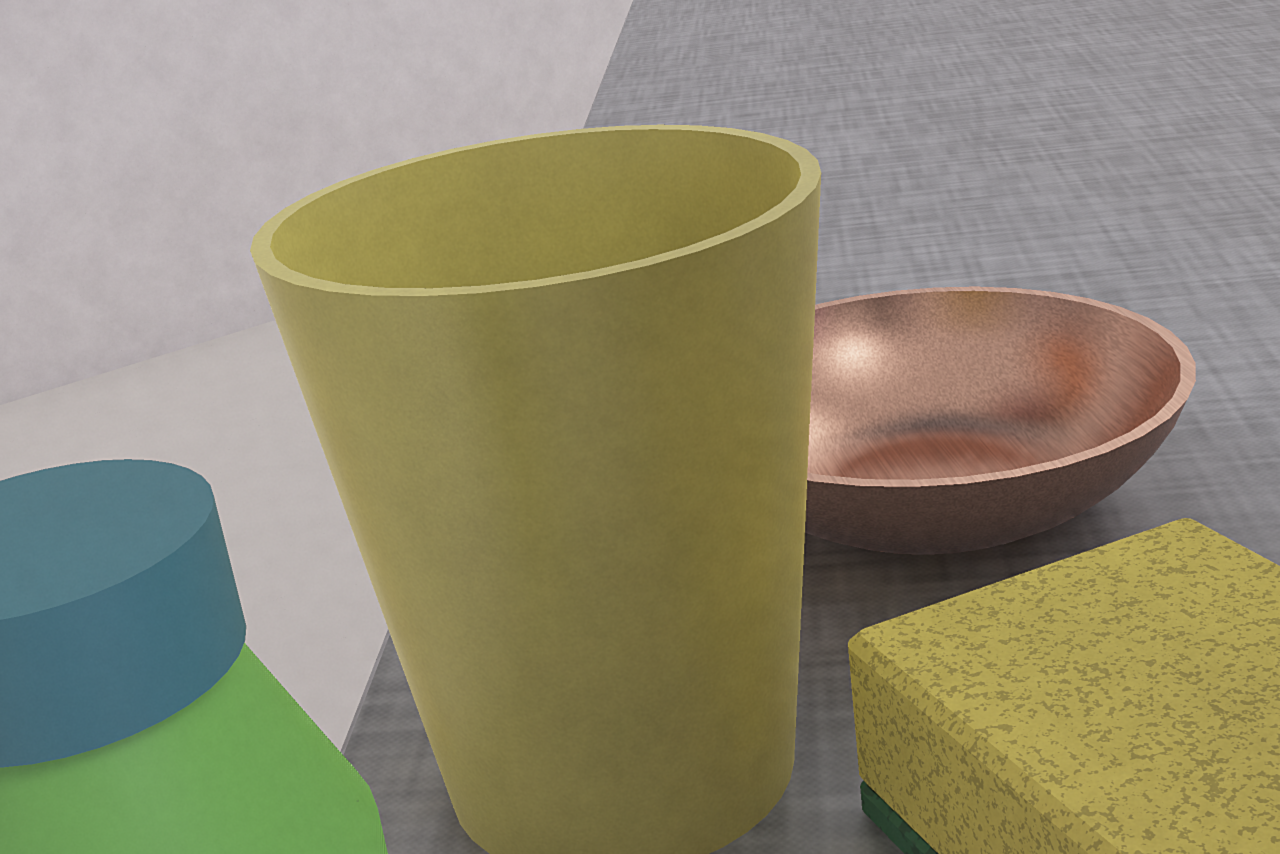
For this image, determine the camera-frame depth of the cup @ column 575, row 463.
I'd say 9.1 inches.
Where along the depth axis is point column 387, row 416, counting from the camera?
I'd estimate 9.2 inches.
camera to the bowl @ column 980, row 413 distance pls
Somewhere near 15.9 inches.
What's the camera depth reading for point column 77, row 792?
I'd say 5.3 inches.
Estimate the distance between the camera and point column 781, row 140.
10.7 inches or so.
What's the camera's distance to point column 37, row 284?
Looks like 120.5 inches.
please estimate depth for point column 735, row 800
Close to 10.7 inches.
